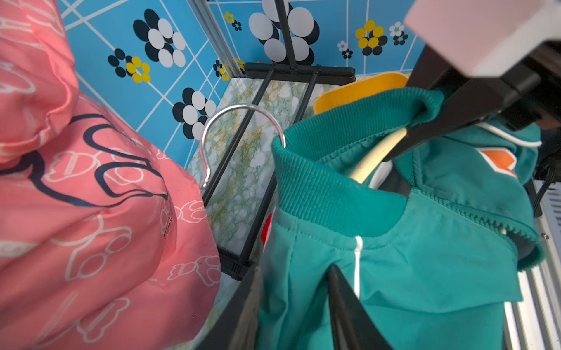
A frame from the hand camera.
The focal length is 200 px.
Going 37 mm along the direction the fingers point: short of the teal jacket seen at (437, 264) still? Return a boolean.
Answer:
False
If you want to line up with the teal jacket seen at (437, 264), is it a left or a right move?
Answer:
right
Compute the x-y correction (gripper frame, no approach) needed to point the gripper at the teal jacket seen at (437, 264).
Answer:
98 mm right, 27 mm down
